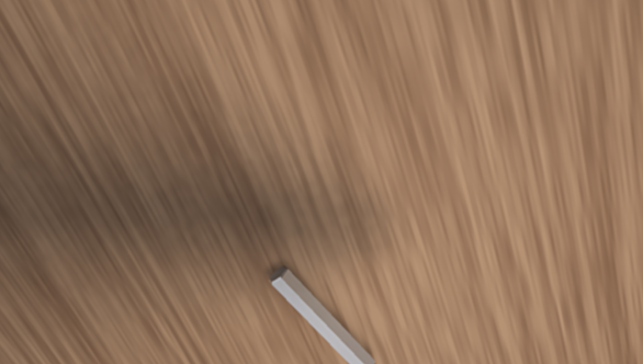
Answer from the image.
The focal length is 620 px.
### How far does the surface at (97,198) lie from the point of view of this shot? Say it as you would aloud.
twenty-three centimetres

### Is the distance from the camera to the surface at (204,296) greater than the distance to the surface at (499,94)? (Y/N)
Y

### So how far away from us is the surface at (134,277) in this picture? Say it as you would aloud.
twenty-four centimetres

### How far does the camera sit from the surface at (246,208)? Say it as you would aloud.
twenty-three centimetres

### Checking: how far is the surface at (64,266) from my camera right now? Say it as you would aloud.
twenty-five centimetres

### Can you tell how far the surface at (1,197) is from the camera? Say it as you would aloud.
twenty-three centimetres

